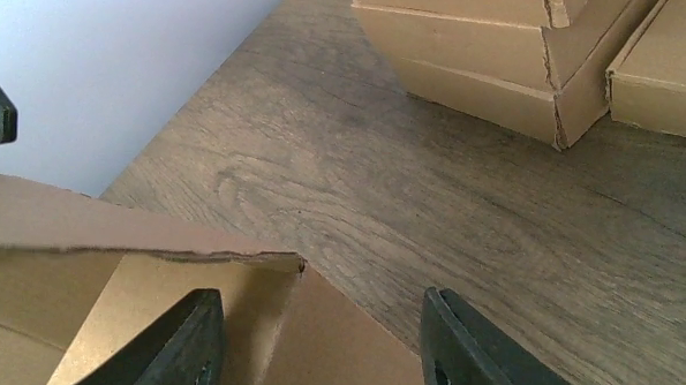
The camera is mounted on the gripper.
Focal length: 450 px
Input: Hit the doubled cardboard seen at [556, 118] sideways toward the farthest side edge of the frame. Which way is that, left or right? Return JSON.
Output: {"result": "left"}
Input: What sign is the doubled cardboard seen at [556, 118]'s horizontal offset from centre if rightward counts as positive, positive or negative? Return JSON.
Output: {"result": "positive"}
